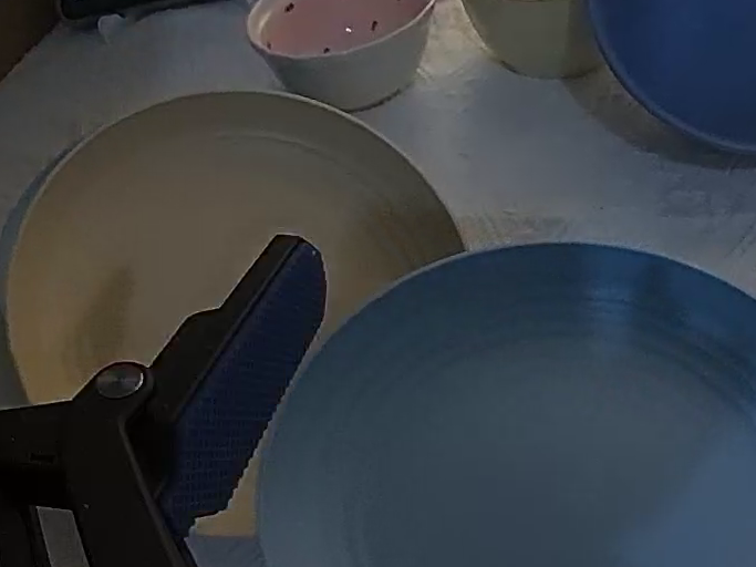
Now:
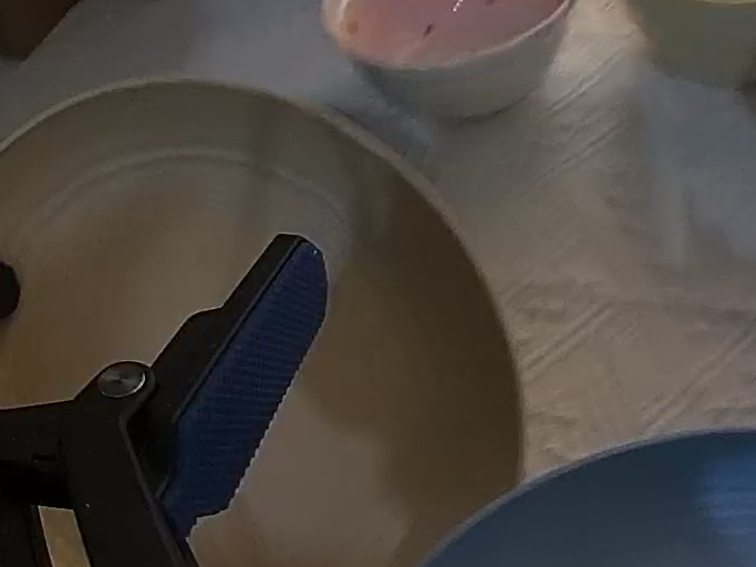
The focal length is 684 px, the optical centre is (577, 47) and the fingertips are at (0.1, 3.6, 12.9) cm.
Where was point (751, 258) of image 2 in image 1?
[570, 187]
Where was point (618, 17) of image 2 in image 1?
[470, 36]
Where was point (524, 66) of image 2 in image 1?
[396, 65]
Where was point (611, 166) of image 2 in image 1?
[463, 133]
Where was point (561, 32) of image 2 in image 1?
[424, 41]
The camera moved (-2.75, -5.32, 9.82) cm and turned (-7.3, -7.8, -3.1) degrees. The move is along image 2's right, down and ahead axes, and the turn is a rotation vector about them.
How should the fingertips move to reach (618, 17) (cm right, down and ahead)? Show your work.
Same point in image 1: (470, 36)
Lens distortion: small
With the camera's turn undone = (470, 36) rotated by (7.3, 7.8, 3.1) degrees = (567, -55)
Shift in y = -55 - 17 = -72 px
Pixels from centre = -55 - 47 = -102 px
Depth = (focal length * move down - pixels from centre * move ahead) / shift = (684 * (-5.32) - (-102) * 9.82) / (-72) = (-3638.88 - (-1001.64)) / (-72) = -2637.24 / (-72) = 36.6 cm
Right of the camera = (x - centre x) * depth / focal length = (618 - 577) * 36.6 / 684 = 2.2 cm
Down from the camera = (y - centre y) * depth / focal length = (17 - 47) * 36.6 / 684 = -1.6 cm
From the fingertips = (right, down, depth) - fingertips = (2.2, -1.6, 36.6) - (0.1, 3.6, 12.9) = (2.1, -5.2, 23.7) cm
Between the fingers? no
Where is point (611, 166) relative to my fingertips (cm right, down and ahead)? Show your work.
Same point in image 1: (463, 133)
Lens distortion: small
With the camera's turn undone = (463, 133) rotated by (7.3, 7.8, 3.1) degrees = (556, 41)
Shift in y = 41 - 166 = -125 px
Pixels from centre = 41 - 47 = -6 px
Depth = (focal length * move down - pixels from centre * move ahead) / shift = (684 * (-5.32) - (-6) * 9.82) / (-125) = (-3638.88 - (-58.92)) / (-125) = -3579.96 / (-125) = 28.6 cm
Right of the camera = (x - centre x) * depth / focal length = (611 - 577) * 28.6 / 684 = 1.4 cm
Down from the camera = (y - centre y) * depth / focal length = (166 - 47) * 28.6 / 684 = 5.0 cm
From the fingertips = (right, down, depth) - fingertips = (1.4, 5.0, 28.6) - (0.1, 3.6, 12.9) = (1.3, 1.4, 15.7) cm
Between the fingers? no
